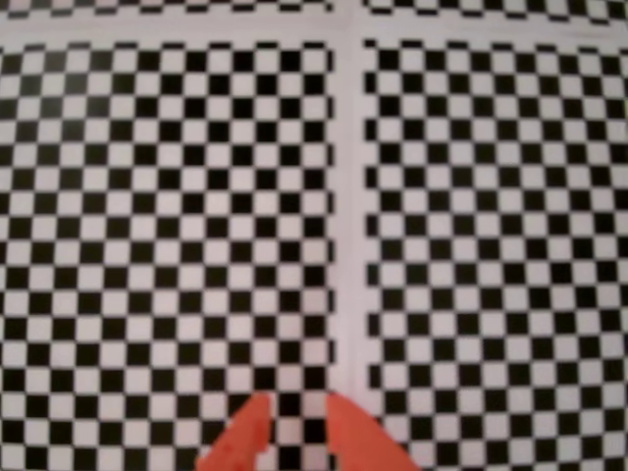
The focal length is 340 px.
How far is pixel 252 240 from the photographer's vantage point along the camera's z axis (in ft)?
0.300

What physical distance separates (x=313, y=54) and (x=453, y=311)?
0.080m

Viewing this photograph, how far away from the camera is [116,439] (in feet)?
0.291

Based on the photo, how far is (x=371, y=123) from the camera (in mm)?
93

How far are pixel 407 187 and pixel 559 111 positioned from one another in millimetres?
49

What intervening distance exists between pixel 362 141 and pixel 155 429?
9.4 centimetres

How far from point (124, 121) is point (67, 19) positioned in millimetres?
32

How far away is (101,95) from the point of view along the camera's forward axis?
9.1 centimetres

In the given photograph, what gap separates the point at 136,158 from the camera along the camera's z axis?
91 mm

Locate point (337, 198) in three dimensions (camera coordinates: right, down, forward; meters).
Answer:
(0.007, -0.011, 0.092)

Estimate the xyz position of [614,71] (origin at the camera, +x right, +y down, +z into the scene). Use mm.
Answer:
(87, -49, 95)

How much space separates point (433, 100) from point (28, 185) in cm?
11.1

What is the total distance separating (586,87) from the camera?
9.6cm

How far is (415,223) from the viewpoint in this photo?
0.303ft

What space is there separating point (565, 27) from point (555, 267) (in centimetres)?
7.0

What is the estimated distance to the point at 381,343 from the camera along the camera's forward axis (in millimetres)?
91

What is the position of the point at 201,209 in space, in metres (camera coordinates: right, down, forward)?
(-0.029, -0.008, 0.091)

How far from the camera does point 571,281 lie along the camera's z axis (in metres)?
0.093
